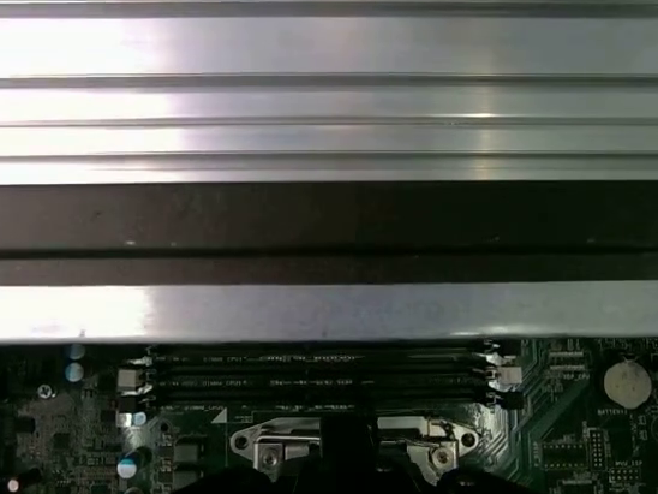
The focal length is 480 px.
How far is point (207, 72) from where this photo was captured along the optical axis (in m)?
0.240

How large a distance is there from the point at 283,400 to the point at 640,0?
27.1 cm

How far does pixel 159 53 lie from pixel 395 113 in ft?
0.409

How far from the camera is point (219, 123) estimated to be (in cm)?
24.2

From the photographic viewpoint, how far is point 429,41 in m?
0.248

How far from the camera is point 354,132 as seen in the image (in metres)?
0.245

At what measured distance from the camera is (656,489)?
0.203 metres

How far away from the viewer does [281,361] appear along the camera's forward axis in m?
0.195

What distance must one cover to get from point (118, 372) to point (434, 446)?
0.137 metres

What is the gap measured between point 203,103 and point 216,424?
155 millimetres

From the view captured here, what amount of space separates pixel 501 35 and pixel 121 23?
196 millimetres

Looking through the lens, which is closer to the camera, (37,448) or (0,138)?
(37,448)

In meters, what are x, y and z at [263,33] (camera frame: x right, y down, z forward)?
(-0.034, -0.110, 0.243)

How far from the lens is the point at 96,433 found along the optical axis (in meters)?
0.197

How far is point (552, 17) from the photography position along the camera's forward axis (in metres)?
0.251

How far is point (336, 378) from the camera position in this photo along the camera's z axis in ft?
0.662

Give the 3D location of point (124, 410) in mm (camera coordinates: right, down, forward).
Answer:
(-80, 64, 183)

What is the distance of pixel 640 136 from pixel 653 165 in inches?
0.65

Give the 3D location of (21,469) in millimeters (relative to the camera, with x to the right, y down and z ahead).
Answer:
(-129, 93, 194)

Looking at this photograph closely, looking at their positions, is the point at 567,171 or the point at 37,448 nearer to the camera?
the point at 37,448

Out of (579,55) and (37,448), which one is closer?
(37,448)
